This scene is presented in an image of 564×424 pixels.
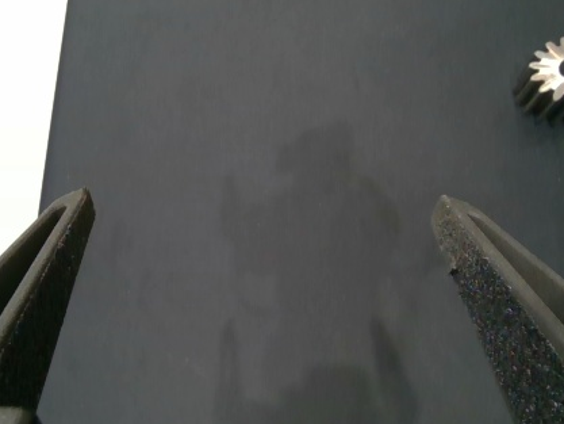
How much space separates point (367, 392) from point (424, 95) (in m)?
0.227

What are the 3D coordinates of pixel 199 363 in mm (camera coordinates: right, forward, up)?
(-62, 320, -113)

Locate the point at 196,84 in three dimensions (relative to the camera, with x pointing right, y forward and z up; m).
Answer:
(-0.077, 0.390, 0.114)

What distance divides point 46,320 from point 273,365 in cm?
25.1

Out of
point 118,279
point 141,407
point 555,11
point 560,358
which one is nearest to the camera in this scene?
point 560,358

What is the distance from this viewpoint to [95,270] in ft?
1.149

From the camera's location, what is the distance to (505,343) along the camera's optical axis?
0.098 meters

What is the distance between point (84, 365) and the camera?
32.8 centimetres

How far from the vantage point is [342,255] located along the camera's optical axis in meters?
0.332

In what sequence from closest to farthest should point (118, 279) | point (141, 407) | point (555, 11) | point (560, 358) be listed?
point (560, 358) < point (141, 407) < point (118, 279) < point (555, 11)

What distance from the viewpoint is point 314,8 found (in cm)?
39.7

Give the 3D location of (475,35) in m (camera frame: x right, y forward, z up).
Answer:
(0.152, 0.371, 0.140)

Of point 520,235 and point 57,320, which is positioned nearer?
point 57,320

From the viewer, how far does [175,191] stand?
36.2 cm

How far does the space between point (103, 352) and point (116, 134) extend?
19.0cm

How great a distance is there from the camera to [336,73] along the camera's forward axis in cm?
37.6

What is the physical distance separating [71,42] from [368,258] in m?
0.355

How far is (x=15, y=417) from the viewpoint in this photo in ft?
0.188

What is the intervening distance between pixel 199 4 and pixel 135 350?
0.319 meters

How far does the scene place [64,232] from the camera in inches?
3.77

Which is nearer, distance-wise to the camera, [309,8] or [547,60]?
[547,60]

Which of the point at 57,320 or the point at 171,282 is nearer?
the point at 57,320

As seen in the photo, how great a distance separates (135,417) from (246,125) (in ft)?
0.812
